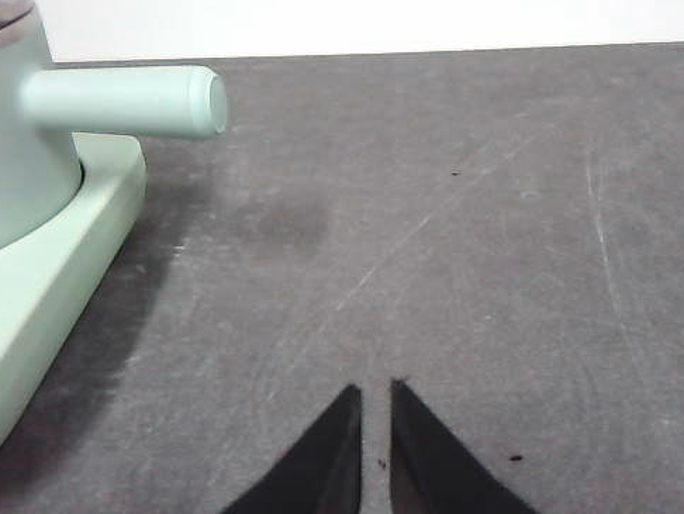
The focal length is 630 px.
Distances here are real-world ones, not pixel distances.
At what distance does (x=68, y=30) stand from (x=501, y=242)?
1.799 feet

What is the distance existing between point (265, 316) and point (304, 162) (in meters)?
0.179

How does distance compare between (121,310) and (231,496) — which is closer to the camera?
(231,496)

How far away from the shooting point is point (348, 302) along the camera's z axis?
334 millimetres

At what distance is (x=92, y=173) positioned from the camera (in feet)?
1.122

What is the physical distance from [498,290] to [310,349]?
106 millimetres

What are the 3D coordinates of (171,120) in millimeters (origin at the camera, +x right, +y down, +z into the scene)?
(-73, -58, 274)

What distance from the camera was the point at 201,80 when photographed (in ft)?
0.897

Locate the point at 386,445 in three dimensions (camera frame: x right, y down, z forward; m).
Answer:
(0.018, 0.076, 0.257)

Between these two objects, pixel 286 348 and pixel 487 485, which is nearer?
pixel 487 485

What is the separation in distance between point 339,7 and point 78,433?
1.718 feet

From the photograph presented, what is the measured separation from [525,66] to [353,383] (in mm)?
464

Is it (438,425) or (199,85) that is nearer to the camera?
(438,425)

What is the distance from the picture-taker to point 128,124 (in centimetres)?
28.0

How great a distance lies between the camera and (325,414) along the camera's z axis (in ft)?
0.351

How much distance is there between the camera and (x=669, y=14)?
64.8 cm

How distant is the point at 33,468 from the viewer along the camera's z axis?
258mm

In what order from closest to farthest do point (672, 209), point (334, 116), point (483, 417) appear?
point (483, 417) < point (672, 209) < point (334, 116)

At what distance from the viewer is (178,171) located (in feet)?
1.542

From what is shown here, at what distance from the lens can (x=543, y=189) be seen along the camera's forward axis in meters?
0.423

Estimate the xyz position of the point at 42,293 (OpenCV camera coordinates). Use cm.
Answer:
(-12.0, 1.5, 26.4)

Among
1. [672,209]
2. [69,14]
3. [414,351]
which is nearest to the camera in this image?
[414,351]

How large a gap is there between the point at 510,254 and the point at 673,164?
0.568 ft
